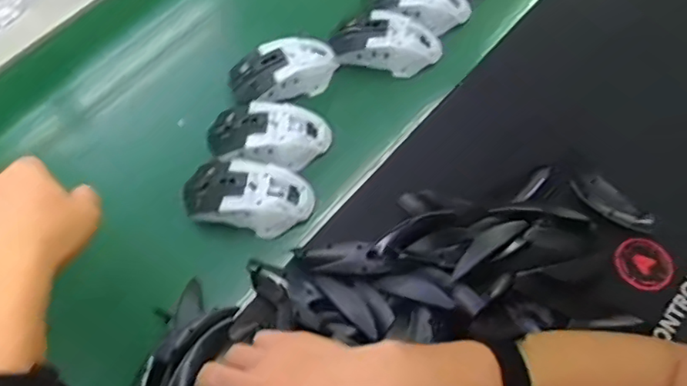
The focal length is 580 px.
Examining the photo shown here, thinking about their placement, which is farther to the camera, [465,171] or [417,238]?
[465,171]

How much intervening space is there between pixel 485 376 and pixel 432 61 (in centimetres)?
37.0

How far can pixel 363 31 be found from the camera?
60.7 cm

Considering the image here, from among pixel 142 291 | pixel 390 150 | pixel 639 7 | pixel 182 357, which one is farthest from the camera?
pixel 142 291

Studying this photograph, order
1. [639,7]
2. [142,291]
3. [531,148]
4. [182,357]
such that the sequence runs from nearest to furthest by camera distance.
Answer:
1. [182,357]
2. [531,148]
3. [639,7]
4. [142,291]

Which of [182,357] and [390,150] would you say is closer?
[182,357]

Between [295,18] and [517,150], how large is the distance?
2.090m

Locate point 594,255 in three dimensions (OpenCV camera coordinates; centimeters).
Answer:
(21.5, 5.4, 49.7)

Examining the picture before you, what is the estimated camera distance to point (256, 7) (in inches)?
101.59

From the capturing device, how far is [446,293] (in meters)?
0.445

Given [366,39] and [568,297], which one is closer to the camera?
[568,297]

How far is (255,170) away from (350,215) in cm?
31.6

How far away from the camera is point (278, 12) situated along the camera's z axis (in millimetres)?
2602

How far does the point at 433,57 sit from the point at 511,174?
0.710ft

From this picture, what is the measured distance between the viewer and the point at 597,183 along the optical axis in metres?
0.542

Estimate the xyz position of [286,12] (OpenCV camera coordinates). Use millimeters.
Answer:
(-254, -810, 2595)

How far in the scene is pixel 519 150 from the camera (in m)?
0.727

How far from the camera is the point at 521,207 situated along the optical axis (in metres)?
0.499

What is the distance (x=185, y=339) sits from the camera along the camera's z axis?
1.462ft

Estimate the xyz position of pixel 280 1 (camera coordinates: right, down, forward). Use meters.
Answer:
(-0.277, -0.849, 2.557)

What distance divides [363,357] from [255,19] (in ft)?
8.118

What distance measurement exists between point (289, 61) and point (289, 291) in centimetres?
23.6

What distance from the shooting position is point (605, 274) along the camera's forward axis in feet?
1.630
